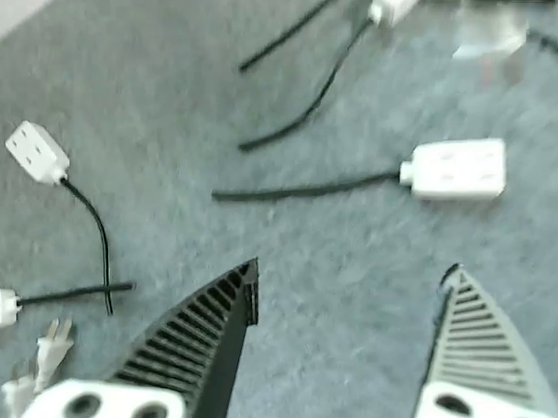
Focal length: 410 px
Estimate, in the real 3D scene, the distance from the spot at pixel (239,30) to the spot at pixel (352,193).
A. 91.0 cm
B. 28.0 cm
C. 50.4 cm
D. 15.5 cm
D.
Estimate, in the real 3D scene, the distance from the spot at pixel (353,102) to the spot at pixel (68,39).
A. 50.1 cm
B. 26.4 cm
B.
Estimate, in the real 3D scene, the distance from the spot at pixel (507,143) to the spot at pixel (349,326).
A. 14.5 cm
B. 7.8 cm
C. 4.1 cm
A.
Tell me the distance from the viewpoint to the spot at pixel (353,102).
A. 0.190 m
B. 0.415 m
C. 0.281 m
C.
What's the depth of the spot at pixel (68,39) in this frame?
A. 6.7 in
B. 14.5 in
B.
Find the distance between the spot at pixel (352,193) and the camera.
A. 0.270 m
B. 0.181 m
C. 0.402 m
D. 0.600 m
A.
